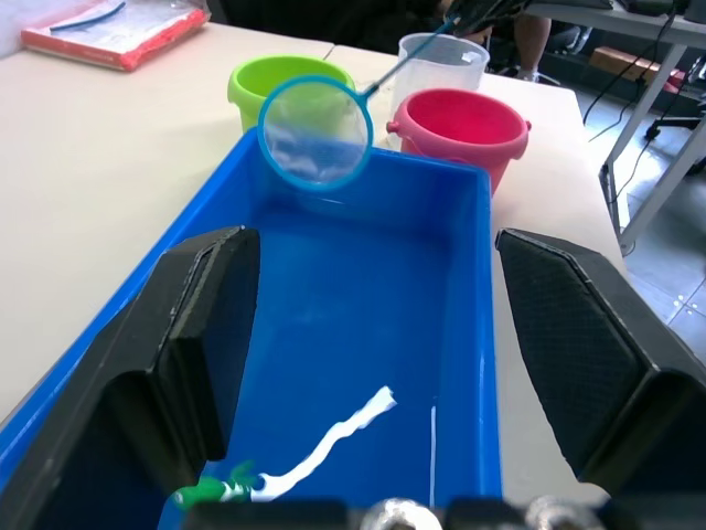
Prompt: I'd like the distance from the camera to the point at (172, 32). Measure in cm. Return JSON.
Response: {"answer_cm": 62.5}

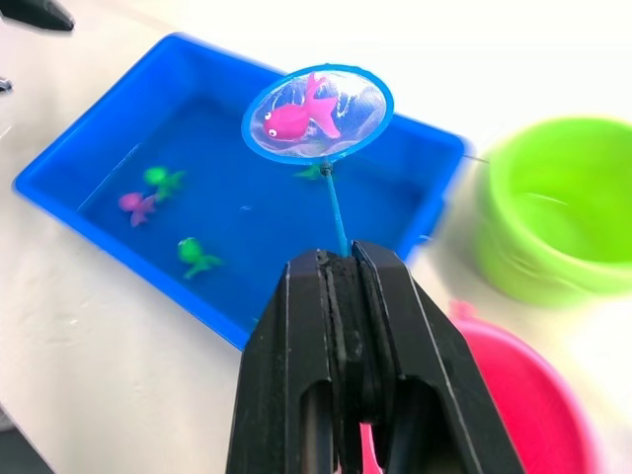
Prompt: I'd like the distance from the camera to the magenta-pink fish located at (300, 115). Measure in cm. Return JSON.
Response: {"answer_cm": 19.9}

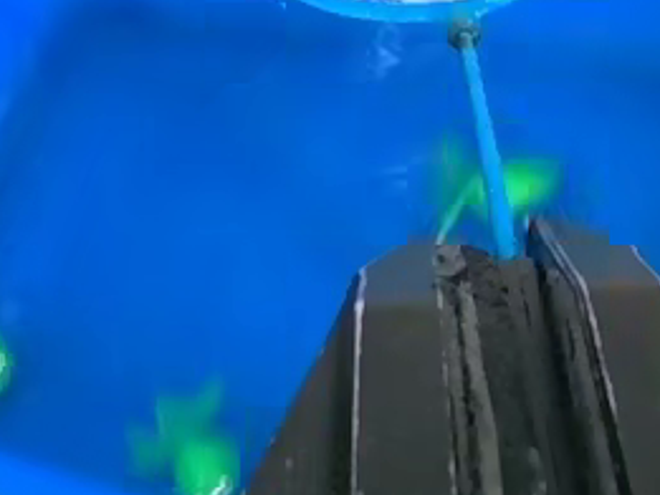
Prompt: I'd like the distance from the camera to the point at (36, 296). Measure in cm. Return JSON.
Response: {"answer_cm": 33.7}

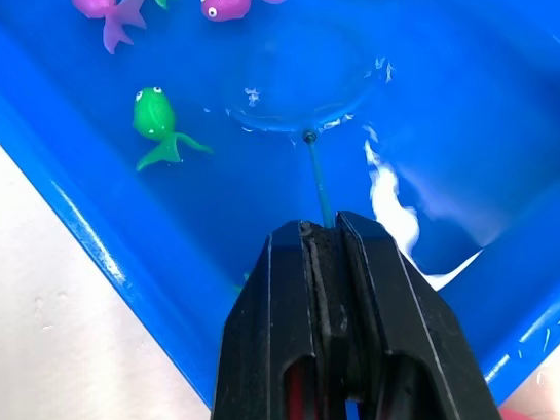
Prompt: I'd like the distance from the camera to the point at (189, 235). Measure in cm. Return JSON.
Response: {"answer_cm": 15.0}

